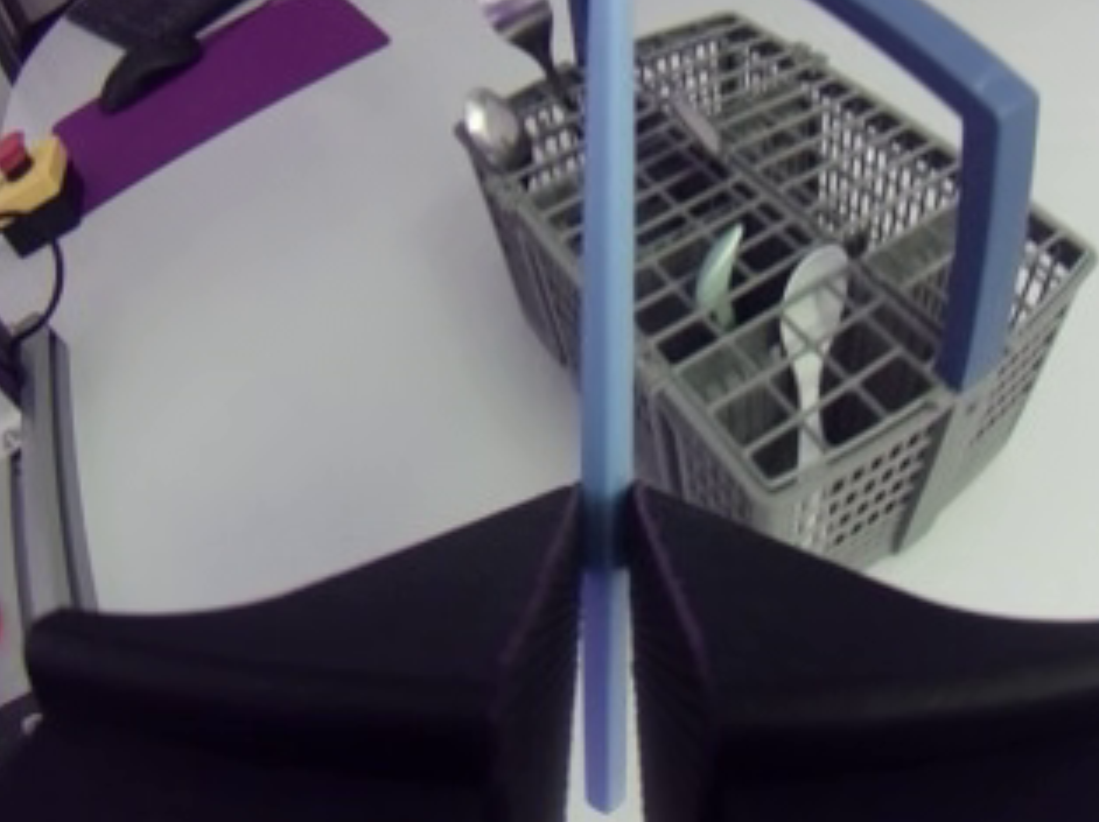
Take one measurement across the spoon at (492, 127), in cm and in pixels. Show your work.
Physical span ≈ 3.4 cm
Edges: (469, 92), (517, 165)
Span in the image = √((517 - 469)² + (165 - 92)²) = 87 px
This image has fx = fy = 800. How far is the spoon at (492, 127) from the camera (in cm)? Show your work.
Distance = focal length × physical span / span in the image = 800 × 3.4 / 87 = 31.3 cm
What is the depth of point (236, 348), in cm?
43.1
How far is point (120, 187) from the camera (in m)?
0.579
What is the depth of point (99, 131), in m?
0.663
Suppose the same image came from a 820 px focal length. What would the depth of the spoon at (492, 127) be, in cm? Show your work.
Distance = focal length × physical span / span in the image = 820 × 3.4 / 87 = 32.0 cm
